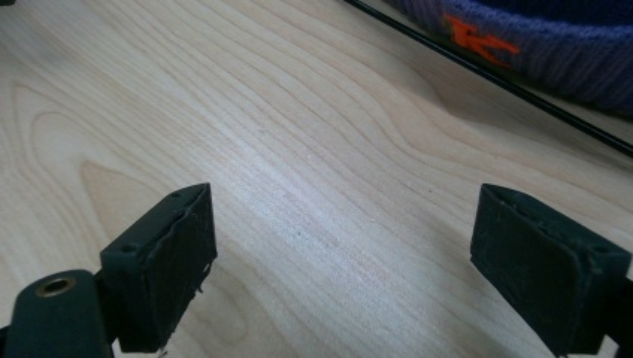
Q: Estimate the camera's range to the point at x=406, y=142.
A: 13.3 cm
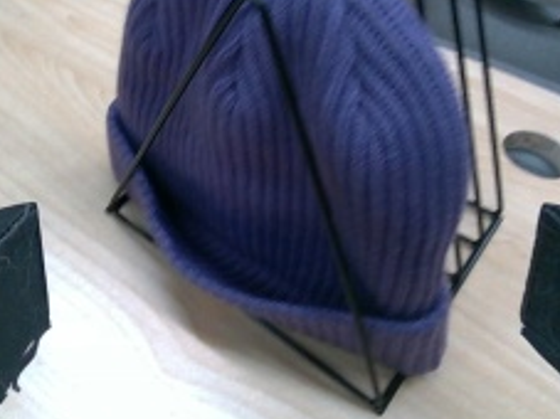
Q: Estimate the camera's range to the beanie @ x=354, y=139.
A: 18.5 cm
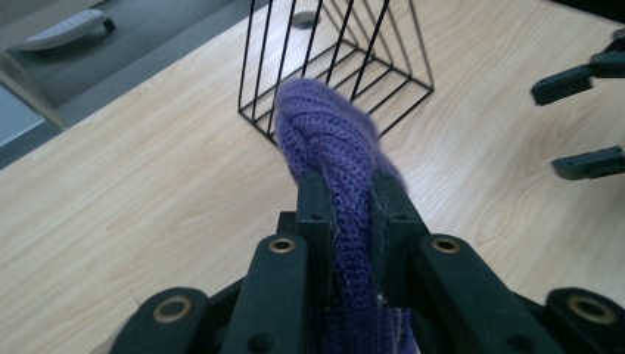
Q: Estimate the camera's range to the point at x=585, y=239.
A: 28.7 cm
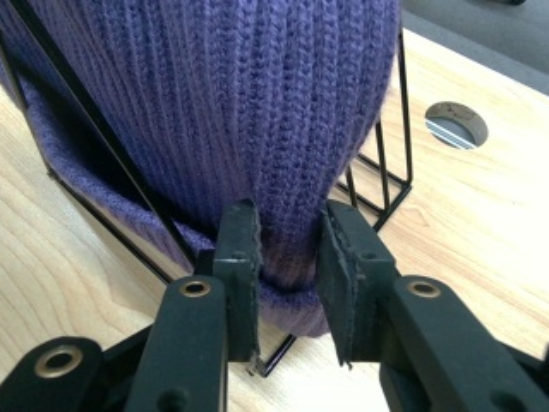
Q: Estimate the camera's range to the point at x=409, y=84.
A: 32.0 cm
